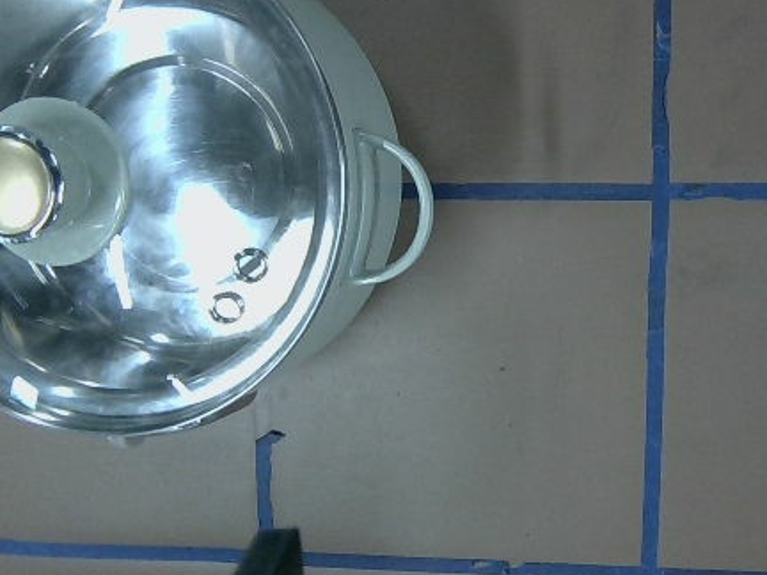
the lid at (102, 9) left-right offset from the gripper axis: left 0.22 metres
the lid at (102, 9) vertical offset from gripper line, tool frame: up 0.15 metres
